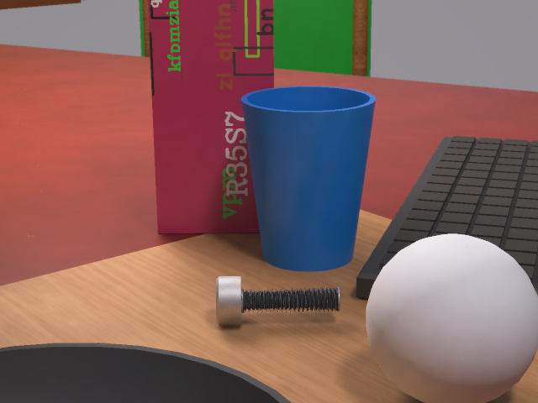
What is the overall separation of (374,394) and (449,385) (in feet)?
0.15

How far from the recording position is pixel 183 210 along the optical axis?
597 mm

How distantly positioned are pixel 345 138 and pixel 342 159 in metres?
0.01

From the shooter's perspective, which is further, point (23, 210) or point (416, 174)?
point (416, 174)

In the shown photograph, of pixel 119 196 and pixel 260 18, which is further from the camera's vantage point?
pixel 119 196

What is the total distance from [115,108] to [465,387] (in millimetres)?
638

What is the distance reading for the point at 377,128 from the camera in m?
0.86

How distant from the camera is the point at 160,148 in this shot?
0.59m

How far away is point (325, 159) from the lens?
516 mm

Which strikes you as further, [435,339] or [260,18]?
[260,18]

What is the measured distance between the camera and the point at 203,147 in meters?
0.59

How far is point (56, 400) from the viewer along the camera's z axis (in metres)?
0.34

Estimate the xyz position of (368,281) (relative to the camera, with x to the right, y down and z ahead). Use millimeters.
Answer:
(48, 39, 497)

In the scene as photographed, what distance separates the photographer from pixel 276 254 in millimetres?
544

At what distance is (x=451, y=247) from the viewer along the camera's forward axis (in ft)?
1.25

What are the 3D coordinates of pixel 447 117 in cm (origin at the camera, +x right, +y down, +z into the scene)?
(15.8, -7.5, 90.3)

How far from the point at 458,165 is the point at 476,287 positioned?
321 mm
